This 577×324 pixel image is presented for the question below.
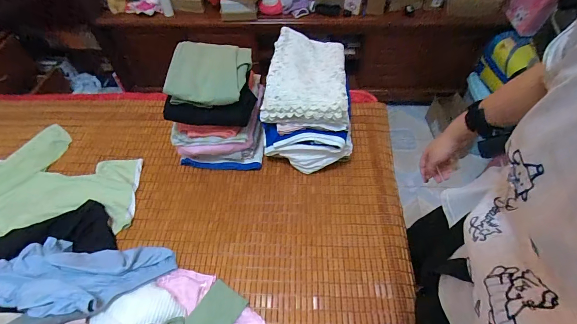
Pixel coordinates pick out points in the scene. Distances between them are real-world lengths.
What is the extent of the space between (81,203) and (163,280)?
0.368 metres

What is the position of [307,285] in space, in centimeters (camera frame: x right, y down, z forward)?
(4.8, 30.7, 77.4)

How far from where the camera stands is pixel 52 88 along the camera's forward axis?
73.19 inches

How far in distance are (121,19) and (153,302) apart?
145.8 centimetres

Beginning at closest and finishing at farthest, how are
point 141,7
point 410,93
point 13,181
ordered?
point 13,181, point 141,7, point 410,93

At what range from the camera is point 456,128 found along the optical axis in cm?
60.2

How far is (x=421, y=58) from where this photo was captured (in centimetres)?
187.6

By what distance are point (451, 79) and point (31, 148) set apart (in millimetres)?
2136

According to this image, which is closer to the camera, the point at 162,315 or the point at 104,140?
the point at 162,315

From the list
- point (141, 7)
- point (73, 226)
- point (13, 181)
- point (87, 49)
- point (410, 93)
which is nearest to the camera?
point (73, 226)

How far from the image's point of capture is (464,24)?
5.677ft

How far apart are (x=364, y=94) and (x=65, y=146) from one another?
45.17 inches

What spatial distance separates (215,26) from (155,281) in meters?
1.242

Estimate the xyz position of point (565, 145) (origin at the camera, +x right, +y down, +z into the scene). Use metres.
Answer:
(0.197, -0.012, 0.223)

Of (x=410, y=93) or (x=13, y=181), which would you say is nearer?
(x=13, y=181)

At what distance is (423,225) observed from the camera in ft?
2.527

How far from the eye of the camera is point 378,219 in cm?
89.1

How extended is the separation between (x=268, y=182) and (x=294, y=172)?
9.0cm

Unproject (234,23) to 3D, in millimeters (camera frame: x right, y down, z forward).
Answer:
(-269, -691, 1561)

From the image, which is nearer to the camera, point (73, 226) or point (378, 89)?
point (73, 226)

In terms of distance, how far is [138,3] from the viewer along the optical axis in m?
1.559

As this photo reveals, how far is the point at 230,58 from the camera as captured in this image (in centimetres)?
101.4

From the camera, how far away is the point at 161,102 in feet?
4.061
